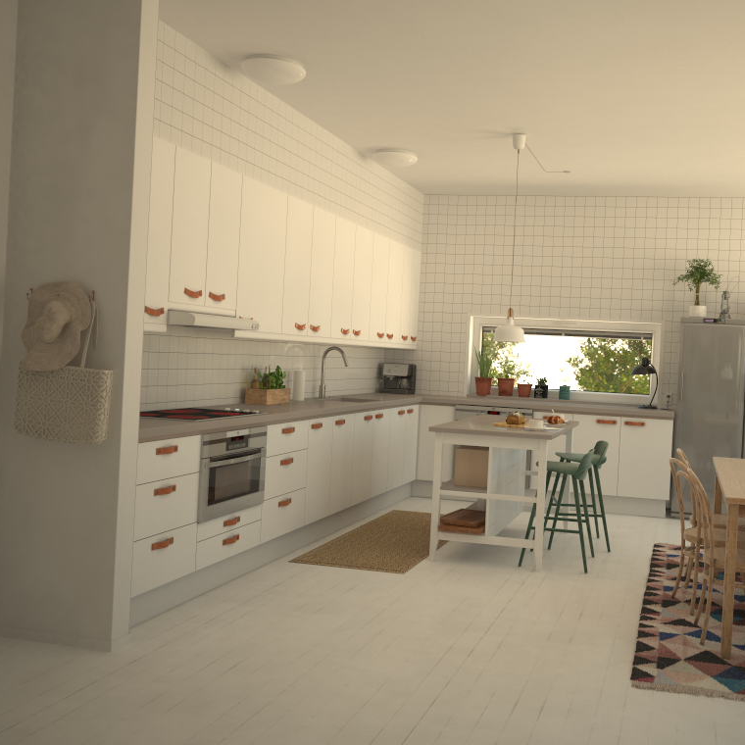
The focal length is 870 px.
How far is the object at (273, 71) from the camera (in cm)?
483.7
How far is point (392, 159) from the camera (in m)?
6.81
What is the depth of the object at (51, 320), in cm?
367.7
